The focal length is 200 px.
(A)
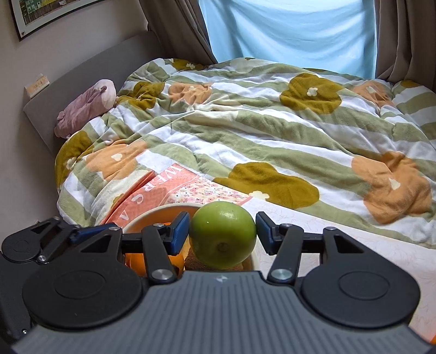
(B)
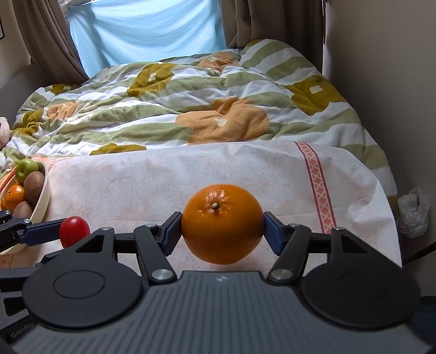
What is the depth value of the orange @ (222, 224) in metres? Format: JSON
{"estimate_m": 0.114}

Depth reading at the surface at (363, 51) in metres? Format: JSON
{"estimate_m": 0.619}

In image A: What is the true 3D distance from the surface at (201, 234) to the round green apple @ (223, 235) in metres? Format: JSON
{"estimate_m": 0.013}

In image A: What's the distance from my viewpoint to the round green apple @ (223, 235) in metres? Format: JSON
{"estimate_m": 0.114}

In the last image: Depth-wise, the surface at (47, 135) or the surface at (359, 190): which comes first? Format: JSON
{"estimate": "surface at (359, 190)"}

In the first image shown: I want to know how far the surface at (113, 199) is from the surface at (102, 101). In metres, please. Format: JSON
{"estimate_m": 0.546}

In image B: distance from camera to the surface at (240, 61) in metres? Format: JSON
{"estimate_m": 0.947}

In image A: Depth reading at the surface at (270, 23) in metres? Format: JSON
{"estimate_m": 1.043}

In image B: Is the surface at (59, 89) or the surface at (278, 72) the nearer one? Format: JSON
{"estimate": "surface at (278, 72)"}

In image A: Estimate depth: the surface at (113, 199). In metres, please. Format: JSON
{"estimate_m": 0.615}

